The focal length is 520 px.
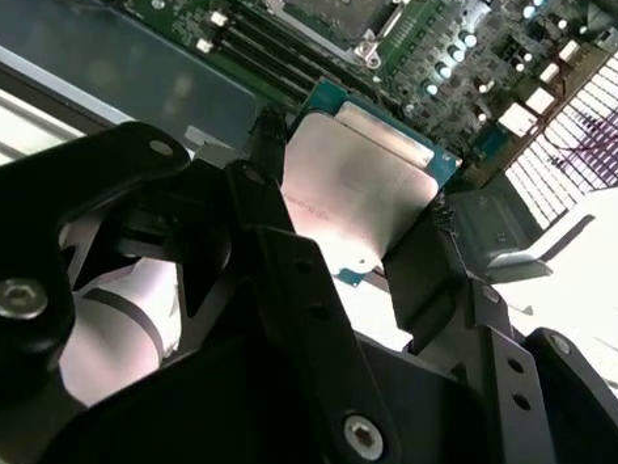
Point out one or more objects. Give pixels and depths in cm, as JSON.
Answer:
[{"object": "cpu", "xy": [362, 174], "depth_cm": 13.9}]

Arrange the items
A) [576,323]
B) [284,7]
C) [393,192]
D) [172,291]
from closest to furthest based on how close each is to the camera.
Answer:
[393,192], [284,7], [172,291], [576,323]

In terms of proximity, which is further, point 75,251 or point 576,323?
point 576,323

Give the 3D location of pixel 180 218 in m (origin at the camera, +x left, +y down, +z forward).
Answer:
(0.025, -0.003, 0.101)

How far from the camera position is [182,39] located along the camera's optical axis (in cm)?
35.6

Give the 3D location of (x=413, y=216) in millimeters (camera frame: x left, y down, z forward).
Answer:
(-29, -4, 145)

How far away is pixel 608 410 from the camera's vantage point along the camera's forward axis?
9.5 cm

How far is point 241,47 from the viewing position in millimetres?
357

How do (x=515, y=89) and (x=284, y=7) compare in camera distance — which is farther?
(x=515, y=89)

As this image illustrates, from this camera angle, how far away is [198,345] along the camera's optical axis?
9.7 cm

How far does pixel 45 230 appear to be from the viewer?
0.243 ft

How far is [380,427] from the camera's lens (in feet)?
0.213

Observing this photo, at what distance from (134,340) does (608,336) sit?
46.9 cm

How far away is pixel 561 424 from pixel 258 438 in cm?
6.4

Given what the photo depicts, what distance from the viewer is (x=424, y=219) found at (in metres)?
0.144

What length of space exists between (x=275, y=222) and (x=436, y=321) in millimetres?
51

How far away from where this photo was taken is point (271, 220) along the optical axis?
3.81 inches
